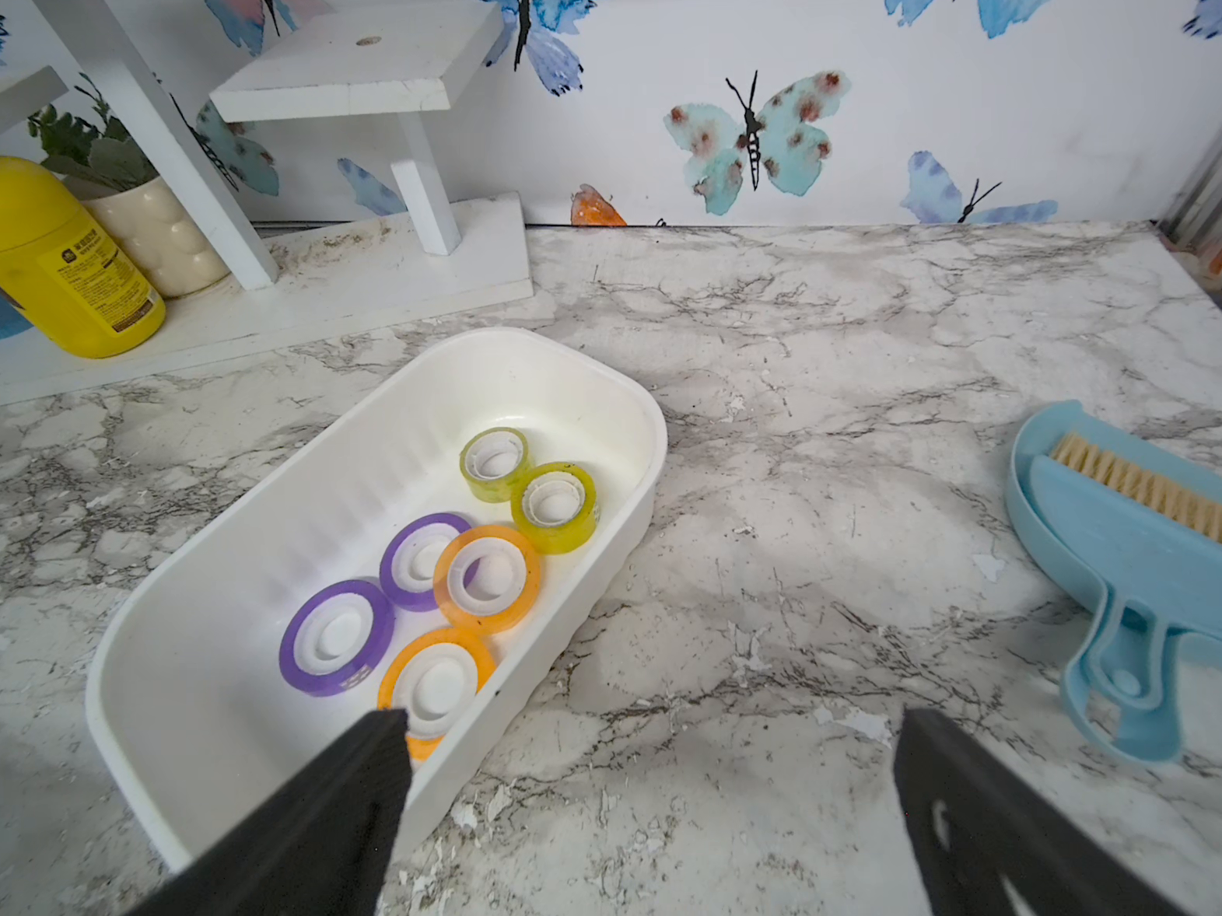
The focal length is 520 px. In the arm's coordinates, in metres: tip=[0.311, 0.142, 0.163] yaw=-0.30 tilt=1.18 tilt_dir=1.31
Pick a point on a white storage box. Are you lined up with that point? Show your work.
White storage box: pixel (206, 730)
Going straight down, the gripper lands at: (668, 850)
Gap right in the picture ≈ -0.192 m
Gap up in the picture ≈ 0.034 m
Picture right, in the arm's axes = (cos(yaw), sin(yaw)) = (cos(-0.30), sin(-0.30)) = (0.955, -0.296)
Picture up, in the arm's axes = (-sin(yaw), cos(yaw)) = (0.296, 0.955)
Move = gap right * picture right + gap up * picture up = -0.192 * (0.955, -0.296) + 0.034 * (0.296, 0.955) = (-0.173, 0.089) m
Goal = tip + move = (0.311, 0.142) + (-0.173, 0.089) = (0.138, 0.231) m
Length of the move = sqrt((-0.173)^2 + 0.089^2) = 0.195 m
Lined up (within 0.02 m)? 0.195 >= 0.02, so no
